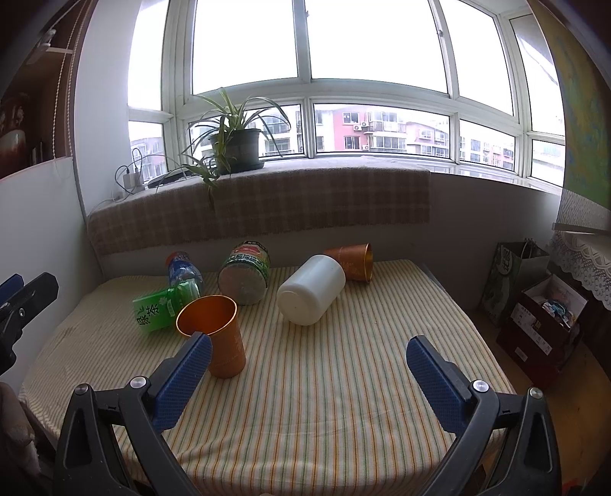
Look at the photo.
What is the distance between the camera and point x=444, y=211? Point x=444, y=211 sits about 0.515m away.
How much distance lies between point x=334, y=449 and point x=328, y=169, point to point? About 0.478m apart.
Which object, point x=328, y=169 or point x=378, y=400, has more distance to the camera? Point x=328, y=169, by depth.
Depth to point x=372, y=457, please. Point x=372, y=457 sits about 0.160m away.
depth of point x=334, y=449 That's 0.173m.
What's the camera depth reading for point x=368, y=107? Roughly 1.062m from the viewpoint.
Tell me the distance from the viewpoint to point x=304, y=66. Somewhere near 0.908m.
